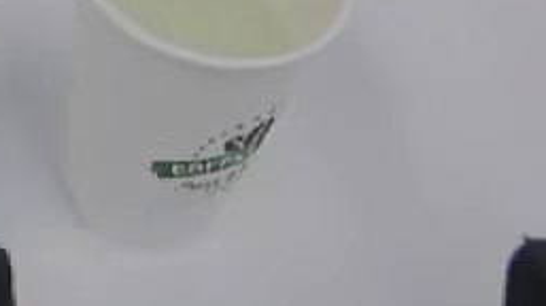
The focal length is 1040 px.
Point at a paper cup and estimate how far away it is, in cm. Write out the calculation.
Pixel: (173, 111)
Edge pixels: (77, 10), (280, 107)
Apparent size = sqrt((280 - 77)^2 + (107 - 10)^2) = 225 px
Physical size: about 6.4 cm
Distance from the camera = focal length * physical size / apparent size = 1040 * 6.4 / 225 = 29.6 cm
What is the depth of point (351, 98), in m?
0.443
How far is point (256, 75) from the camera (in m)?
0.278
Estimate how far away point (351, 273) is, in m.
0.378
